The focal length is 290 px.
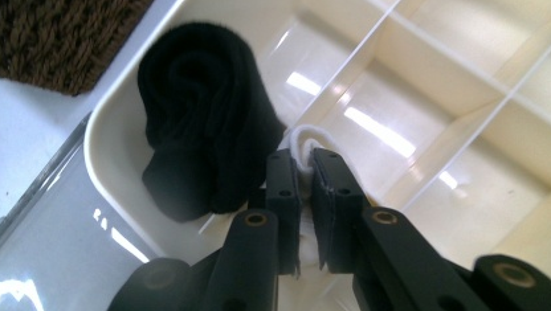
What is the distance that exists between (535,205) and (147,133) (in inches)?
7.36

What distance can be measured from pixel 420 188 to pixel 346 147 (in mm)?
45

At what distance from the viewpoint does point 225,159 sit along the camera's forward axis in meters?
0.109

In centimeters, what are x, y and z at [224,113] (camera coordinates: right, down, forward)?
(-1.9, -1.6, 10.7)

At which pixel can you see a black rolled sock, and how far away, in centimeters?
(195, 115), 11.0 centimeters

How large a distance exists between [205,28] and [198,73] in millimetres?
17

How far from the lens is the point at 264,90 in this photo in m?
0.105

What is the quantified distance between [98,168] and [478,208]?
0.595ft

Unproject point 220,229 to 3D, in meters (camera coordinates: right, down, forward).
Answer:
(-0.026, 0.035, 0.134)

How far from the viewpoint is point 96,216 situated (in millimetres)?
202

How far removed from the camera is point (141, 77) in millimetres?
109

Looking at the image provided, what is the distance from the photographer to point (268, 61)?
0.177 metres

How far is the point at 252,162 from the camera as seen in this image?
107 mm

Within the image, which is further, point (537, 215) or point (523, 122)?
point (537, 215)

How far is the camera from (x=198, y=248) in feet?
0.400

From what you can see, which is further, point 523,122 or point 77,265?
point 77,265

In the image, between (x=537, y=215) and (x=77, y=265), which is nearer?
(x=537, y=215)

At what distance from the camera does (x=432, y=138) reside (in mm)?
155
